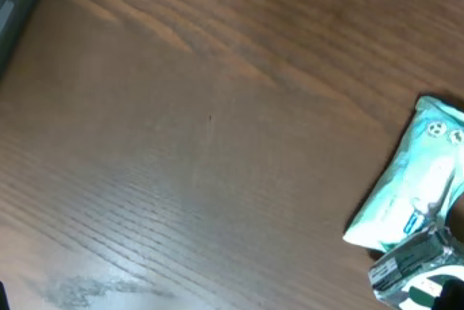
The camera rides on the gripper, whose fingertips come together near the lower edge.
Compute the distance from the fingertips to the green packet at (x=432, y=259). (in inches)
Answer: roughly 10 inches
